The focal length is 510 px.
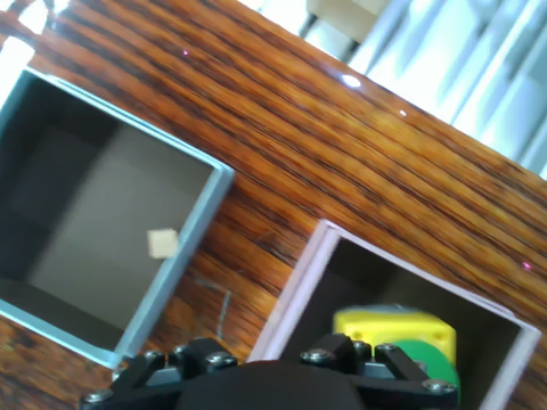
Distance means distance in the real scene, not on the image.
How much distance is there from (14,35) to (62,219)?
0.481 feet

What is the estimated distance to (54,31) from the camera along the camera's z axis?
400mm

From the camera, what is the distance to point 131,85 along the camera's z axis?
0.398 m

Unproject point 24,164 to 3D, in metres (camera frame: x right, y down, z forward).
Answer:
(-0.188, -0.031, 0.393)

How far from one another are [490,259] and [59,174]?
34.0 centimetres

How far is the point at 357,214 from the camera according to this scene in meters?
0.401

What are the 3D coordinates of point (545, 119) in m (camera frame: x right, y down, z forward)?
(0.230, -0.073, 0.435)

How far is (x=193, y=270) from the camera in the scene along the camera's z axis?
15.83 inches

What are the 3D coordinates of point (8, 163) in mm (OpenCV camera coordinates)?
(-197, -31, 386)

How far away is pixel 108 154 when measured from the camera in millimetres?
400

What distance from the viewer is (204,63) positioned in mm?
399

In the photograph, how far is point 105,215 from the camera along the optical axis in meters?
0.398

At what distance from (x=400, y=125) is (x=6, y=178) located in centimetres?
30.2

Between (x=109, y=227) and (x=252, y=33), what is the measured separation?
186 mm

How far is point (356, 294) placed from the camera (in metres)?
0.405

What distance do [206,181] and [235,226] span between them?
0.041 metres

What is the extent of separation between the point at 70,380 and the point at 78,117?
0.201 m

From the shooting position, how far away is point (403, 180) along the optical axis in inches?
15.75
